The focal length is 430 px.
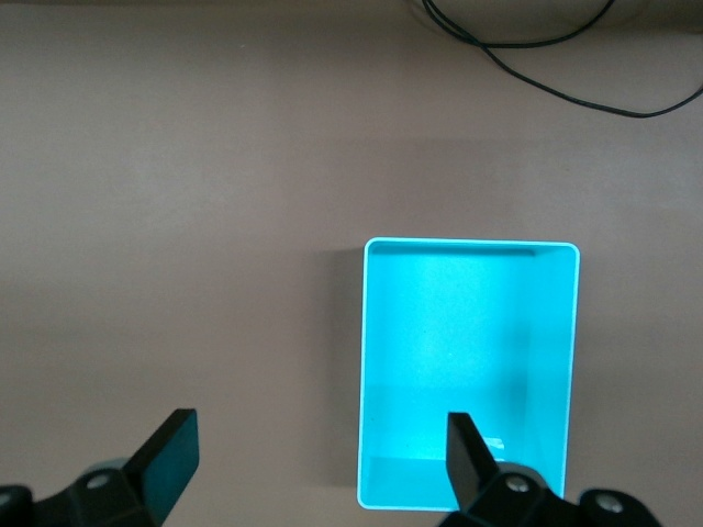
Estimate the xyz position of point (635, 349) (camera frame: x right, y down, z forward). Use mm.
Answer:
(385, 116, 577)

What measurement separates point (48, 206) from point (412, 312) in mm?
526

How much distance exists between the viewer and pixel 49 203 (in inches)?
23.09

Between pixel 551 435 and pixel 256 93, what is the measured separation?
58.7cm

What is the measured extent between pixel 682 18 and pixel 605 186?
9.26 inches

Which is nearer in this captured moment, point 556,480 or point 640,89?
point 556,480

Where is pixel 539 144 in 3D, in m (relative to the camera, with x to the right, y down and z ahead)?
(0.249, -0.162, 0.566)

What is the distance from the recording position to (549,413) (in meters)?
0.542

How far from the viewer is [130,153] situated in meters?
0.580

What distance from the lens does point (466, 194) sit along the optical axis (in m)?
0.572

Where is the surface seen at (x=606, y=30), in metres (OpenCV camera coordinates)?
(0.334, -0.310, 0.556)

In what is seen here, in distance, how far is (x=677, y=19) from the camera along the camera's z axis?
553 mm

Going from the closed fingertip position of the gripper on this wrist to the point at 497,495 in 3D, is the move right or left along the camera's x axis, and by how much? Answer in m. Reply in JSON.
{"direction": "right", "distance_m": 0.045}

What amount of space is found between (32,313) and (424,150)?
0.593 metres

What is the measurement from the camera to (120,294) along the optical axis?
59.1 centimetres

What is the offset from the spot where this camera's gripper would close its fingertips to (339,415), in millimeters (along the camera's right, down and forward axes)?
(-9, 151, 429)

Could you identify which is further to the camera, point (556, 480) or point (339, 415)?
point (339, 415)

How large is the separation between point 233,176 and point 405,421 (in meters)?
0.413

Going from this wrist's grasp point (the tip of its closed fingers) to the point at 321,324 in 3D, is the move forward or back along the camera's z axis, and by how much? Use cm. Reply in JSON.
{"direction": "forward", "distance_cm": 42.3}

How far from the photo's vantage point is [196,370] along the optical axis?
595mm

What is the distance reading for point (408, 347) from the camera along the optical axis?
1.920 feet

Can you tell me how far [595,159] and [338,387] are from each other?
46.5cm

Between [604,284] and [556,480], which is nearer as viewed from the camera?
[556,480]

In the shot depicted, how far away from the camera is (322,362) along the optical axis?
58.9 cm

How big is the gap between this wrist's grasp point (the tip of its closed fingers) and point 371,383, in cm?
44.0
